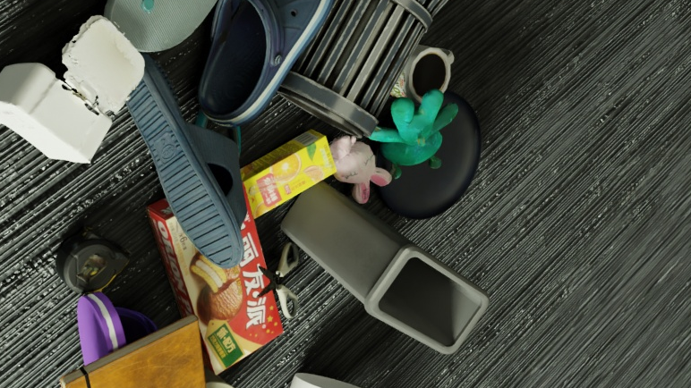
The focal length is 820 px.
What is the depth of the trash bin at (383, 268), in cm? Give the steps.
Edges: (289, 208), (469, 332)
Real span ≈ 28.7 cm
Span in pixels = √((469 - 289)² + (332 - 208)²) = 219 px
Distance = focal length · real span / span in pixels = 820 · 28.7 / 219 = 107.5 cm
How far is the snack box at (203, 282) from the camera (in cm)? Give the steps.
Edges: (163, 199), (219, 374)
Real span ≈ 23.3 cm
Span in pixels = √((219 - 163)² + (374 - 199)²) = 184 px
Distance = focal length · real span / span in pixels = 820 · 23.3 / 184 = 103.8 cm
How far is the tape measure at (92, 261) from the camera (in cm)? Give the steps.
Edges: (112, 241), (68, 287)
Real span ≈ 7.4 cm
Span in pixels = √((112 - 68)² + (287 - 241)²) = 64 px
Distance = focal length · real span / span in pixels = 820 · 7.4 / 64 = 94.8 cm
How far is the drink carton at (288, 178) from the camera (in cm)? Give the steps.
Edges: (246, 194), (329, 146)
Real span ≈ 12.4 cm
Span in pixels = √((329 - 246)² + (194 - 146)²) = 96 px
Distance = focal length · real span / span in pixels = 820 · 12.4 / 96 = 105.9 cm
